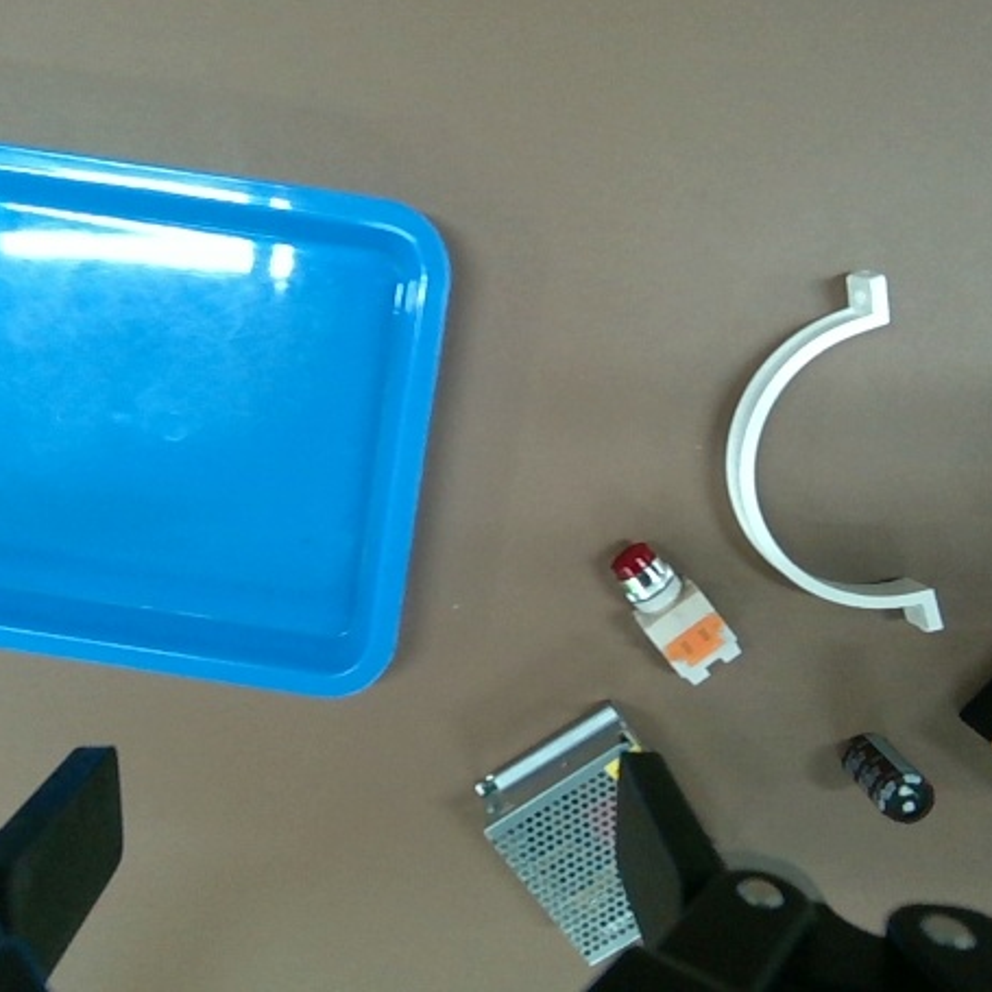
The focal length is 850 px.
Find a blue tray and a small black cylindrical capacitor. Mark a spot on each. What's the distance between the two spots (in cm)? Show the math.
Blue tray: pixel (116, 402), depth ≈ 46.4 cm
Small black cylindrical capacitor: pixel (881, 772), depth ≈ 46.4 cm
Offset in the image plane ≈ 46.9 cm
Depth offset = 46.4 - 46.4 = 0.0 cm
Distance = sqrt(offset in the image plane^2 + depth offset^2) = sqrt(46.9^2 + 0.0^2) = 46.9 cm
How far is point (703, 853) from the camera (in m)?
0.12
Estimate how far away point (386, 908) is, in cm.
52.7
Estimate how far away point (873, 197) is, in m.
0.44
